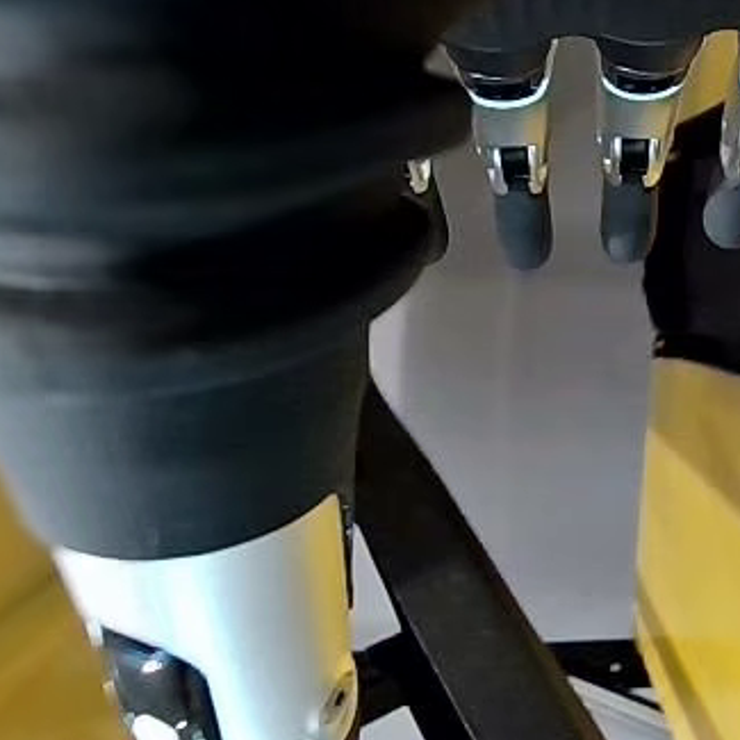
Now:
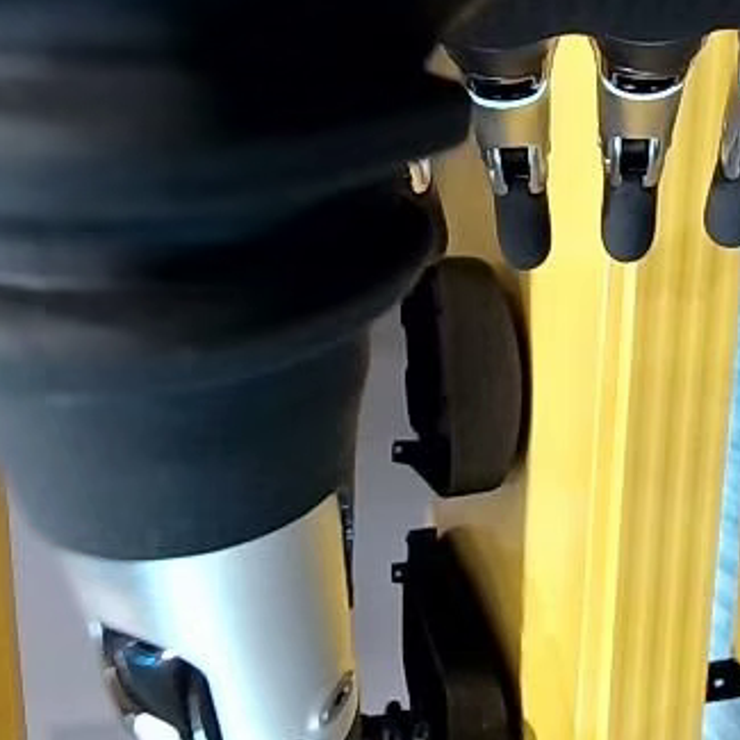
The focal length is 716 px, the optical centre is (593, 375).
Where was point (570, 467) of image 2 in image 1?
out of view
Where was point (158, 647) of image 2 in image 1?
on the gripper
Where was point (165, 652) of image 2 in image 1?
on the gripper
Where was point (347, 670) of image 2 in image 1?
on the gripper
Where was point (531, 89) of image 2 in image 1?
on the gripper
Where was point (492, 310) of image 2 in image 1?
out of view
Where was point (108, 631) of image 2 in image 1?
on the gripper
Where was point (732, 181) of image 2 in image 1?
on the gripper
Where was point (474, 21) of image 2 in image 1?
on the gripper
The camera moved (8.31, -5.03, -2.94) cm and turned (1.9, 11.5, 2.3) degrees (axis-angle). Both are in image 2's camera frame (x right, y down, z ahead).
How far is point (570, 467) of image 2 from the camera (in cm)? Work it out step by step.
Match in image 1: out of view, so can't triangulate
Depth by eye ~ 28.8 cm
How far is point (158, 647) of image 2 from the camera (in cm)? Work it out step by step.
Match in image 1: it moves with the camera, so can't triangulate
Depth by eye ~ 7.4 cm
